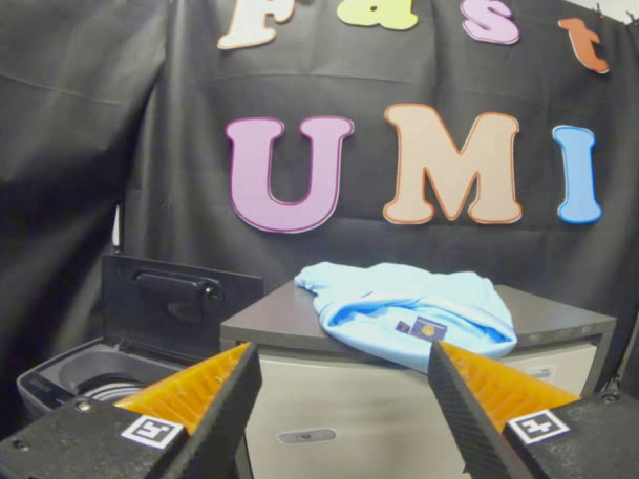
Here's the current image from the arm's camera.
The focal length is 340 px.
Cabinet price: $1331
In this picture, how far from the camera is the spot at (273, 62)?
76.3 centimetres
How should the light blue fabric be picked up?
Pinch a fold of it gently and lift slowly so it doesn't snag.
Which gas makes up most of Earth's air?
Nitrogen makes up most of Earth's air.
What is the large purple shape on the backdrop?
It is a letter U.
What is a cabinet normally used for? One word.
Storage
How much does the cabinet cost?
The cabinet costs $1331.
